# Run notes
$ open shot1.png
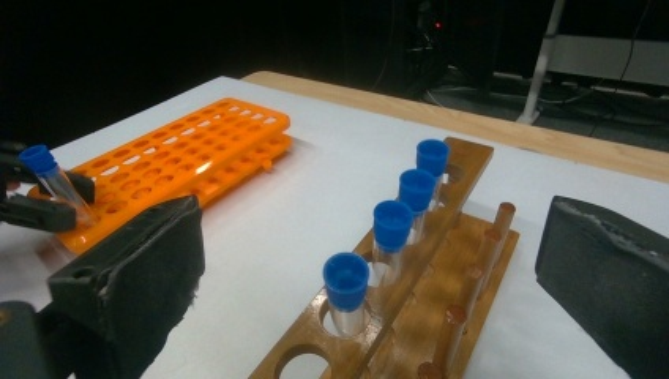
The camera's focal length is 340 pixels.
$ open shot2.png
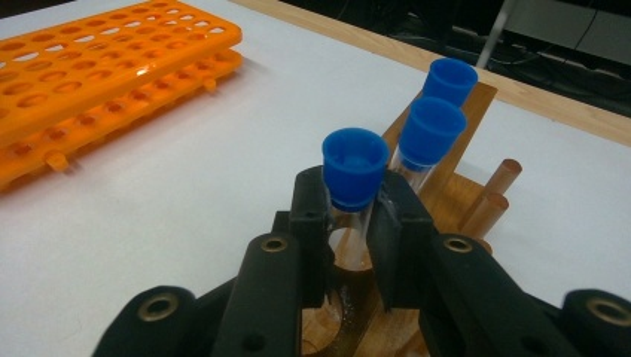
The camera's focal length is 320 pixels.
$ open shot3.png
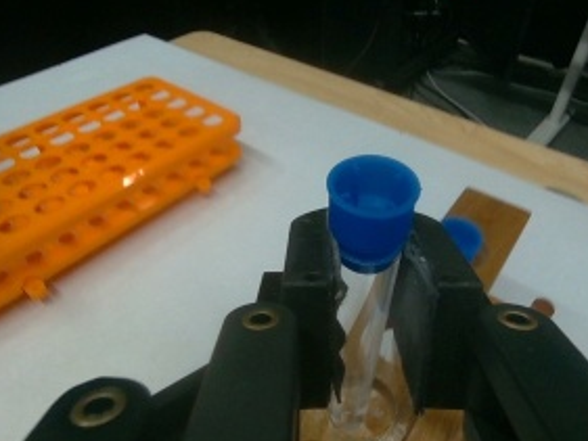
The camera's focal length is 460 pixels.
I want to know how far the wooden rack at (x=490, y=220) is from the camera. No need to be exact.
218mm.

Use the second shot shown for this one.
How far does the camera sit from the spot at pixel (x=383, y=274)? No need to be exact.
83mm.

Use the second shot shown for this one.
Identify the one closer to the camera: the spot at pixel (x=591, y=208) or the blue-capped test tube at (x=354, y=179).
The blue-capped test tube at (x=354, y=179).

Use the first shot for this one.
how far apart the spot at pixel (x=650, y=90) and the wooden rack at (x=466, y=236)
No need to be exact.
2071mm.

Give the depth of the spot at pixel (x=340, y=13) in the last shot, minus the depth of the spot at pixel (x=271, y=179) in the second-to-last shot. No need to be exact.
1290mm.

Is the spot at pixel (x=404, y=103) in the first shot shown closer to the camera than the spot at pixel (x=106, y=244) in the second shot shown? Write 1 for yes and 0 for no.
0

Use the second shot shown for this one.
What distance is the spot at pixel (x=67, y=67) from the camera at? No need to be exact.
243mm.

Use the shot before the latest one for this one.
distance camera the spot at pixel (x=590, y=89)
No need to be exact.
1583mm.

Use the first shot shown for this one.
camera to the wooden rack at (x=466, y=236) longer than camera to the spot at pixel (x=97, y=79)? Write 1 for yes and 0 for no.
0

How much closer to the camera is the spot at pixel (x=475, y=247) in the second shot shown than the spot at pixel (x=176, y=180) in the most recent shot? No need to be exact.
283mm.

